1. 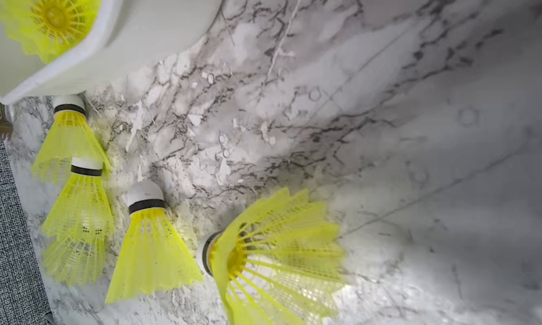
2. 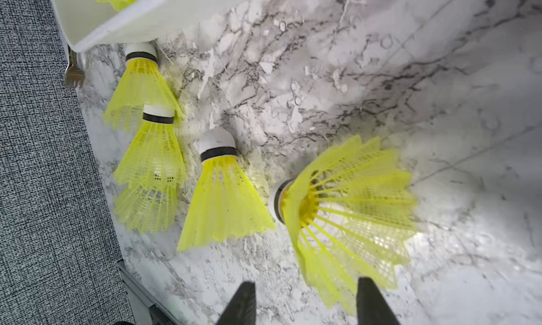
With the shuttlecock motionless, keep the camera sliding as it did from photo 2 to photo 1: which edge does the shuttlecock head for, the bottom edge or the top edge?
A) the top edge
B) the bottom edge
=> B) the bottom edge
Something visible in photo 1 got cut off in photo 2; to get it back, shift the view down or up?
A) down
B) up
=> B) up
